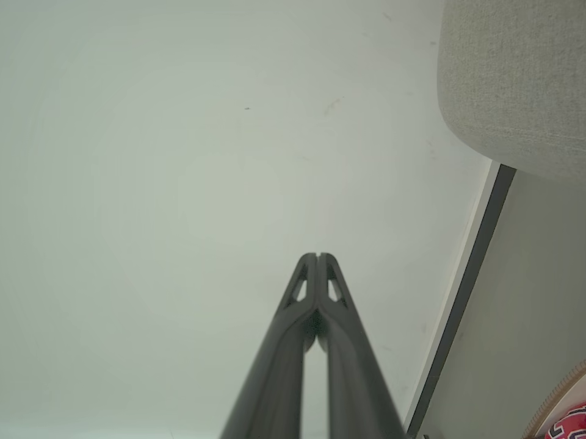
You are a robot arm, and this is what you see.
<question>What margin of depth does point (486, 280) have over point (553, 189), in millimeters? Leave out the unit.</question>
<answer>172</answer>
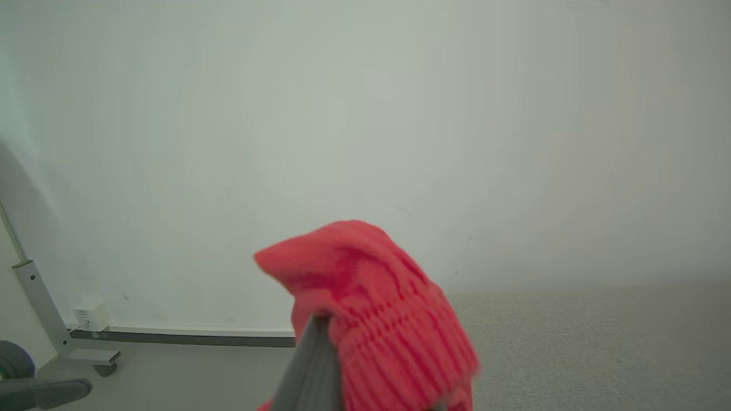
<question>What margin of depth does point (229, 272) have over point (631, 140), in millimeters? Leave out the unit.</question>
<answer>243</answer>
